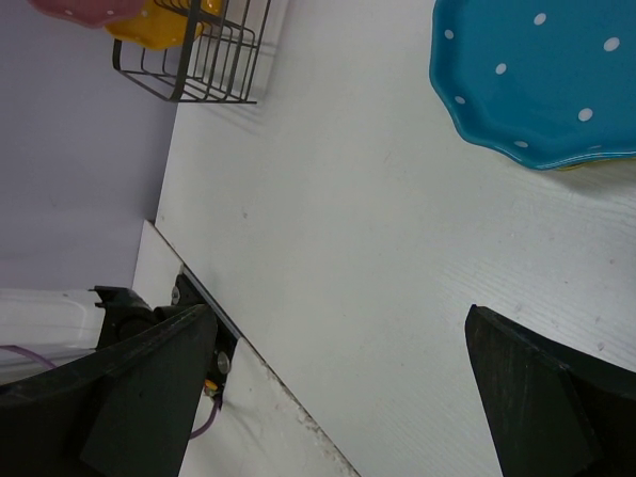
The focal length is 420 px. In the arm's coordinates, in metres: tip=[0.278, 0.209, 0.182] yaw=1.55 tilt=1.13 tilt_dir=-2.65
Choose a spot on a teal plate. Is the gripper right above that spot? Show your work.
Teal plate: pixel (555, 86)
Where the gripper would land: (539, 295)
Error right in the picture ≈ 0.025 m
Error up in the picture ≈ 0.121 m
Picture right, in the arm's axes = (cos(yaw), sin(yaw)) = (cos(1.55), sin(1.55)) = (0.021, 1.000)
Picture up, in the arm's axes = (-sin(yaw), cos(yaw)) = (-1.000, 0.021)
Move = error right × picture right + error up × picture up = 0.025 × (0.021, 1.000) + 0.121 × (-1.000, 0.021) = (-0.120, 0.028) m
Target = tip + move = (0.278, 0.209) + (-0.120, 0.028) = (0.158, 0.237) m
Length of the move = √((-0.120)² + 0.028²) = 0.123 m
Lined up (within 0.02 m)? 0.123 ≥ 0.02, so no
